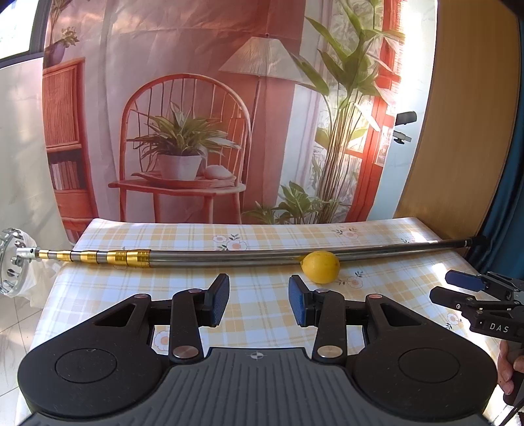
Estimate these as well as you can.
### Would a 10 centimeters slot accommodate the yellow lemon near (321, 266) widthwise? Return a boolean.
True

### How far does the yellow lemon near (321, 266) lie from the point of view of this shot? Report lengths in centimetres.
Approximately 37.3 centimeters.

